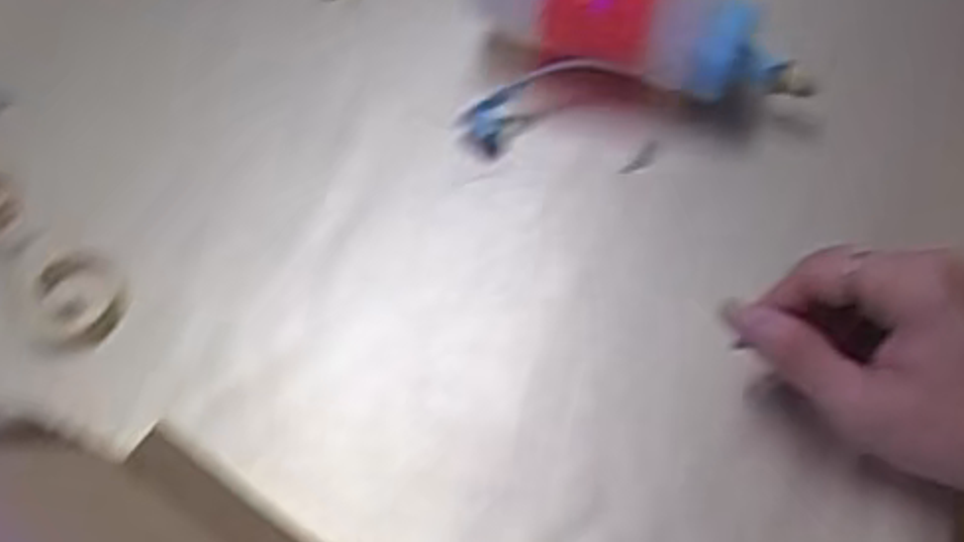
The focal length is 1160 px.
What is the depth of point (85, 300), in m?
0.493
